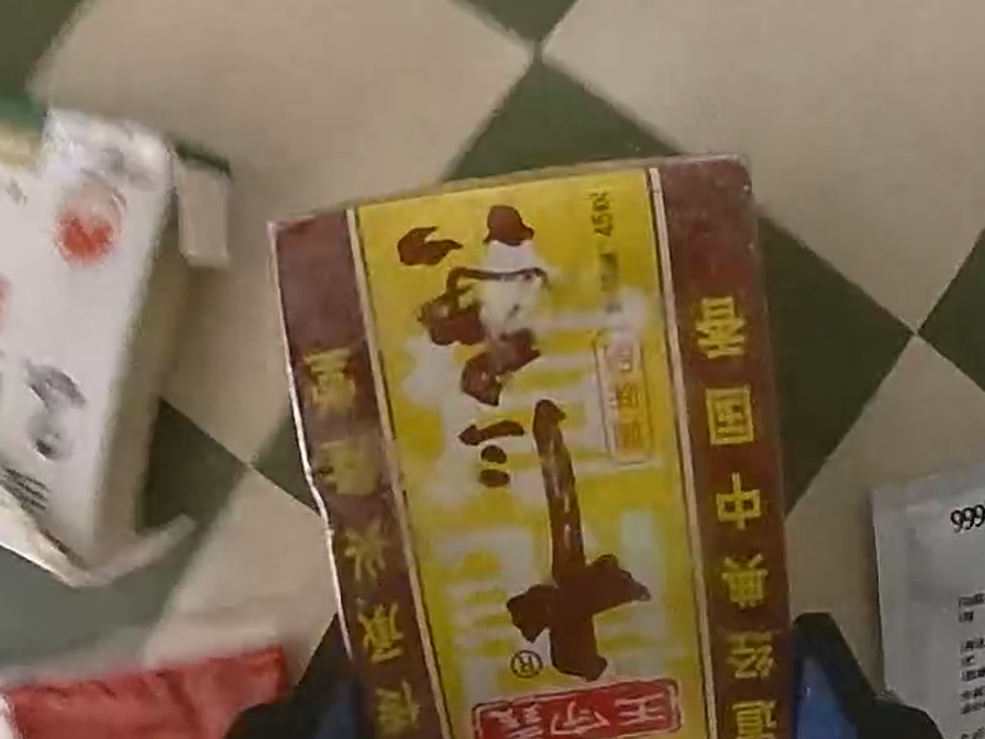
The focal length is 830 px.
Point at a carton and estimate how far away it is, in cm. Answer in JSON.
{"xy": [540, 572], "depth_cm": 11.0}
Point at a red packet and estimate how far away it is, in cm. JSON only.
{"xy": [133, 724], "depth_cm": 15.6}
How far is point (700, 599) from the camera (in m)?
0.113
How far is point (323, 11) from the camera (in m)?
0.146
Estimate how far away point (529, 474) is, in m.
0.109
